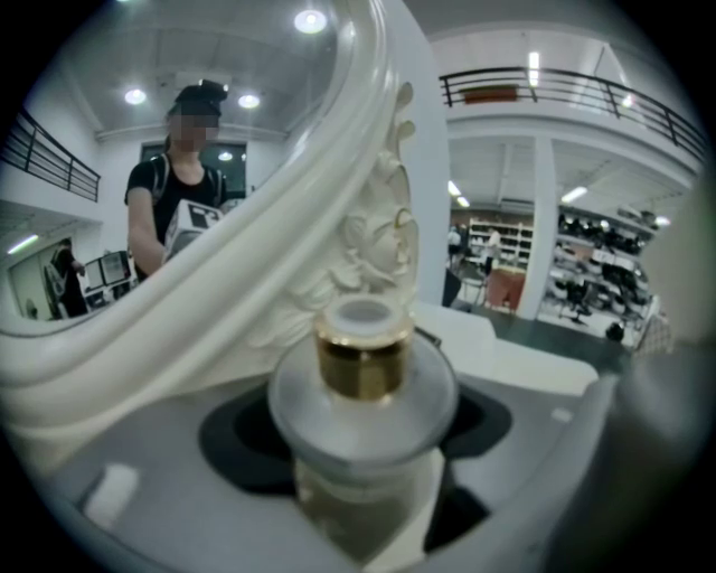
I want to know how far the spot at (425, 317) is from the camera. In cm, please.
24.0 cm

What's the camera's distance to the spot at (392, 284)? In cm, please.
17.6 cm

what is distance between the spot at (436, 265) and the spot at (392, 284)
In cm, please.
53.1 cm

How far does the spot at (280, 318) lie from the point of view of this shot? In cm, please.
10.2 cm

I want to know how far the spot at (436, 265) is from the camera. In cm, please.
62.6 cm

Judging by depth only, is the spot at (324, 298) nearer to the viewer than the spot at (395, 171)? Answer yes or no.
Yes

